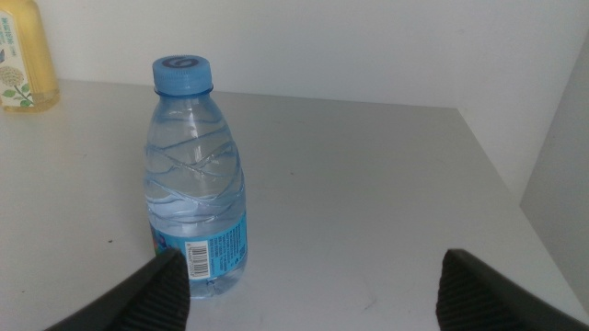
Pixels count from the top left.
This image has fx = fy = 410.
[request] what depth is the spot at (173, 295) at
[m]
[reply] 0.106m
[request] What is the distance between the camera and the spot at (45, 305)? [m]
[reply] 0.286m
[request] Depth estimate for the spot at (238, 204), please. [m]
[reply] 0.271m
[request] Where along the depth axis is the spot at (371, 40), counting from the camera? [m]
[reply] 0.593m
[request] Between the spot at (238, 204) and the spot at (173, 295), how far is it? [m]
[reply] 0.166m
